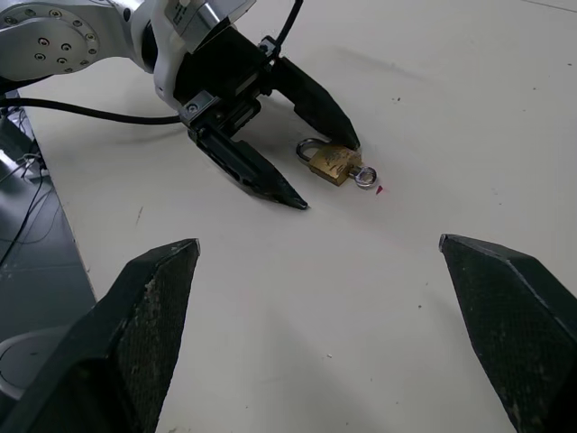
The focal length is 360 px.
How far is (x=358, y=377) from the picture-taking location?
14.7cm

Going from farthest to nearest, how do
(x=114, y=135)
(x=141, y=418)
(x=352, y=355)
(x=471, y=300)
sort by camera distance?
(x=114, y=135), (x=352, y=355), (x=471, y=300), (x=141, y=418)

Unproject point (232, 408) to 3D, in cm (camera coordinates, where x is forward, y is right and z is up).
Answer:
(15.0, -2.2, -8.1)

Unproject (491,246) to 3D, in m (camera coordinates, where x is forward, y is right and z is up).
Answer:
(0.085, 0.050, -0.007)

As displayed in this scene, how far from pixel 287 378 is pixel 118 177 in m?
0.187

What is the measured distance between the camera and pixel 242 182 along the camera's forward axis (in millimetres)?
209

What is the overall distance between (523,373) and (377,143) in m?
0.176

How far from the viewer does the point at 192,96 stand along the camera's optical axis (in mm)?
212

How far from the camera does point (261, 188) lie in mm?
205

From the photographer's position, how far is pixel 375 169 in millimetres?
214

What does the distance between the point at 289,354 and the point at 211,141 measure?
0.125 meters

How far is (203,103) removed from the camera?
0.676ft

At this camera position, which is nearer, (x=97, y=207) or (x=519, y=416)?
(x=519, y=416)

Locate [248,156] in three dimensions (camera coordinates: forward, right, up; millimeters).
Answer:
(202, -20, 34)

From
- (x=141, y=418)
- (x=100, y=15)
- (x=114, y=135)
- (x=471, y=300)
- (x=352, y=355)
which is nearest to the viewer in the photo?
(x=141, y=418)

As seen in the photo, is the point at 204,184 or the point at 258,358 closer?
the point at 258,358

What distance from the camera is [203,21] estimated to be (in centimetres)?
16.4

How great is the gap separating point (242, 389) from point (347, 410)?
0.046 metres

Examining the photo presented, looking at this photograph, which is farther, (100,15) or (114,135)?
(114,135)

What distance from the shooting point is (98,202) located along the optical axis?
0.804 feet

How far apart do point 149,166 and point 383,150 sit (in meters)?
0.164

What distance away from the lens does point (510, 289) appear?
71 mm

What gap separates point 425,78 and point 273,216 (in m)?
0.151
